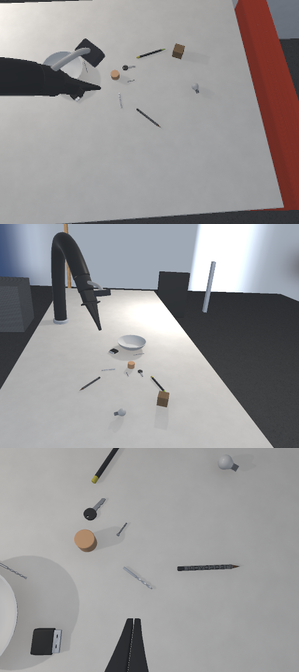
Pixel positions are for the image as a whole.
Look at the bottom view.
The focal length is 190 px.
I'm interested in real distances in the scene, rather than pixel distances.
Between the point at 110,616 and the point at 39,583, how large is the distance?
12.1 cm

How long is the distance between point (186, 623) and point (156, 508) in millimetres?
203

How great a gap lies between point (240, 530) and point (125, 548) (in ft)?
0.696

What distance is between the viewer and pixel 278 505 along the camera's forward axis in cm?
37.6

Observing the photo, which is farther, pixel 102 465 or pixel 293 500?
pixel 293 500

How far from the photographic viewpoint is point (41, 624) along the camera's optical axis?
28.8 cm

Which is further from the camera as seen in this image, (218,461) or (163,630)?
(218,461)

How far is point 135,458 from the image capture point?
1.218 feet

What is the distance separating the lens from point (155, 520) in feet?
1.131

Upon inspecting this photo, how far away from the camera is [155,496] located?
0.356m

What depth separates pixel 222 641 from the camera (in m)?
0.306

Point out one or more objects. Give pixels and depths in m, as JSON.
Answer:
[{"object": "pen", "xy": [206, 567], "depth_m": 0.325}, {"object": "key", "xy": [92, 510], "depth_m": 0.334}, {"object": "bolt", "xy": [118, 534], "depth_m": 0.328}, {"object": "plug", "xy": [46, 641], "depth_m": 0.275}, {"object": "cylinder", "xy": [85, 540], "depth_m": 0.300}]

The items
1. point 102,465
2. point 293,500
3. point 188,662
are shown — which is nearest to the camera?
point 188,662

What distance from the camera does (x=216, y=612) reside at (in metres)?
0.316

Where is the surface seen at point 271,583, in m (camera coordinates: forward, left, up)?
(0.337, -0.212, -0.040)

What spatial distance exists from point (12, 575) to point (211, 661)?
1.104ft

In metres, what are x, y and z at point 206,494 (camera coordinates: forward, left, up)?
(0.367, -0.108, 0.125)

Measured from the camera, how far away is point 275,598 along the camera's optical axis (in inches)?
13.02
